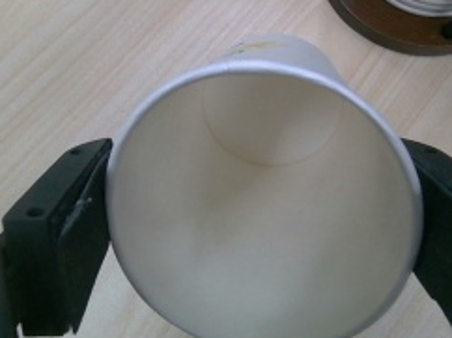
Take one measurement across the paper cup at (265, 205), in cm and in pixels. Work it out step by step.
True span ~ 6.1 cm
Opposite edges: (131, 280), (394, 134)
Span in the image = sqrt((394 - 131)**2 + (280 - 134)**2) = 301 px
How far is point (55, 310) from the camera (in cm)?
7.0
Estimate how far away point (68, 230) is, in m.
0.070
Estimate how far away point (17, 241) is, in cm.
6.6
